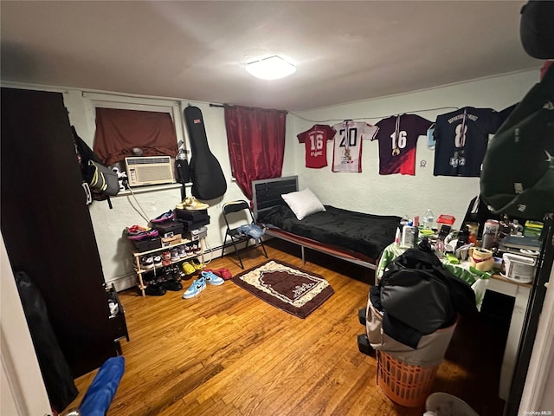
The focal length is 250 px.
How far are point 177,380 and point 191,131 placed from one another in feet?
8.45

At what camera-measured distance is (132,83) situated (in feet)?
7.45

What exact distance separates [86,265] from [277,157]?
2.98 meters

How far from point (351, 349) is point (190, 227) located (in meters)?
2.06

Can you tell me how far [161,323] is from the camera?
227cm

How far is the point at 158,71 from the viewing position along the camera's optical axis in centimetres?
197

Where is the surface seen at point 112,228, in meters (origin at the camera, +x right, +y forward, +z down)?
(-1.79, 2.72, 0.22)

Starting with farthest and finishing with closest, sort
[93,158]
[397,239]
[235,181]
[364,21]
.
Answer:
[235,181] → [93,158] → [397,239] → [364,21]

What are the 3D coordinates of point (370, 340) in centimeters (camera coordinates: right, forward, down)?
(56, 151, 80)

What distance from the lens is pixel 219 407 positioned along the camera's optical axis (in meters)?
1.50

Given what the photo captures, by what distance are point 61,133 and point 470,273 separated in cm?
266

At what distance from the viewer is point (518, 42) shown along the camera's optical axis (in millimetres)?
1623

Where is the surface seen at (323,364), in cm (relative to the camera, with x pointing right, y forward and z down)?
(33, 178, 111)

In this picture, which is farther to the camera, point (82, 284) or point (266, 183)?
point (266, 183)

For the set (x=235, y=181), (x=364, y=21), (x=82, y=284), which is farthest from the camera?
(x=235, y=181)

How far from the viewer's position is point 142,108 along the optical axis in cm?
281

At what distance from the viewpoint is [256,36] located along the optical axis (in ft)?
4.70

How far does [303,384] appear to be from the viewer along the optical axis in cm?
163

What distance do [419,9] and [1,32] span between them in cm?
208

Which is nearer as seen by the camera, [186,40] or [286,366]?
[186,40]

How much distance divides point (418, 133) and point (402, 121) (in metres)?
0.25

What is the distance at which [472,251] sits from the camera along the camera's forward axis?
5.36ft

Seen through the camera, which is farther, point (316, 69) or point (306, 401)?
point (316, 69)
